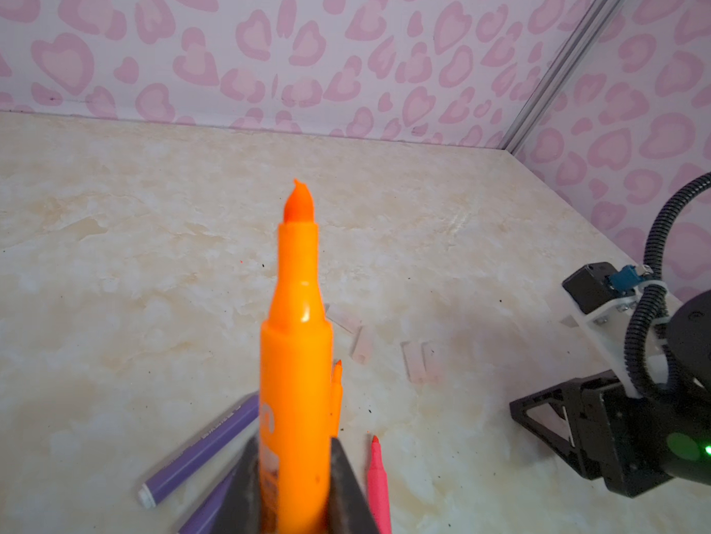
Work out how far point (190, 46) is from the camera's viewpoint. Measure in centimetres. Digits only.
46.7
Give an estimate of the distance between point (190, 46) and point (258, 271). Measure in centimetres. Digits only.
35.0
Is the separation between point (494, 54) and the camera under 30 centimetres?
No
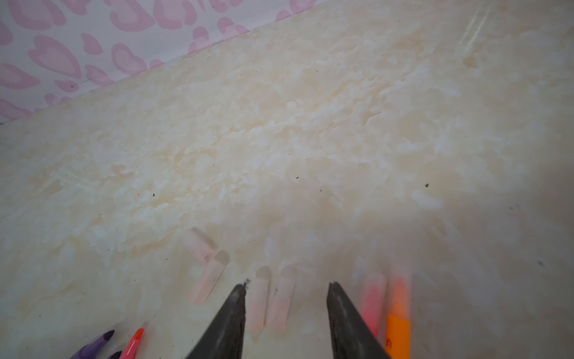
Work out how far point (226, 185) is from the camera's viewpoint. Measure in centimetres. Digits only.
24.0
Give an estimate of the distance between point (496, 106) and point (97, 12). Measure in centimetres. Digits only.
60.5
Is the separation between point (316, 88) and the camera under 10 centimetres?
No
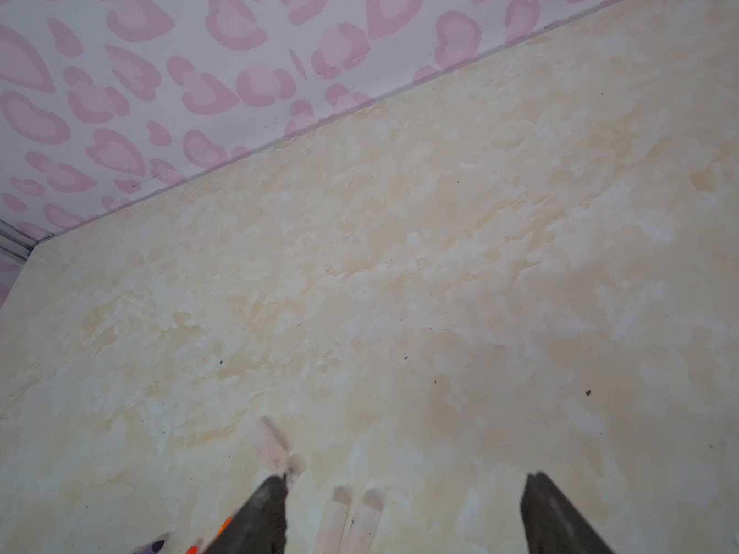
Work out how far point (111, 515) is from the camera's viewpoint. Measure in centimetres. Digits only.
32.7
Give an estimate of the distance between point (111, 515) and point (400, 342). Measure in centimetres. Digits only.
28.0
Is the separation between point (156, 123) and the camera under 77 centimetres?
Yes
